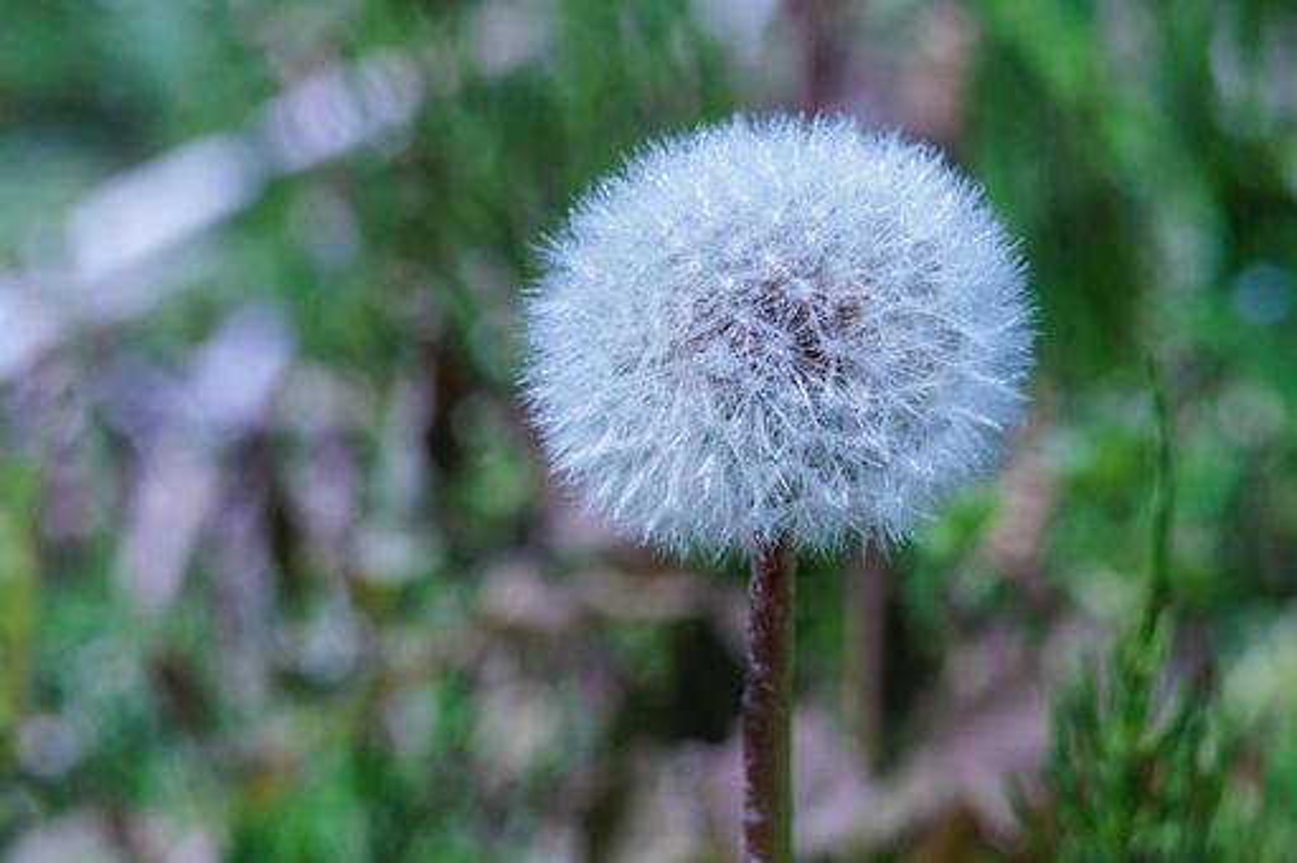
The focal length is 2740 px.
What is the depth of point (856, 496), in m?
0.233
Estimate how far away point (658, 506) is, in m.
0.236
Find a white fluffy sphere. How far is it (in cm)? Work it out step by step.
Position in the image: (777, 338)
Endpoints: (524, 384), (1021, 298)
Size in the image = sqrt((1021 - 524)^2 + (384 - 298)^2) = 504 px
True size: about 4.4 cm
Distance from the camera = focal length * true size / size in the image = 2740 * 4.4 / 504 = 23.9 cm
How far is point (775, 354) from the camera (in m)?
0.237
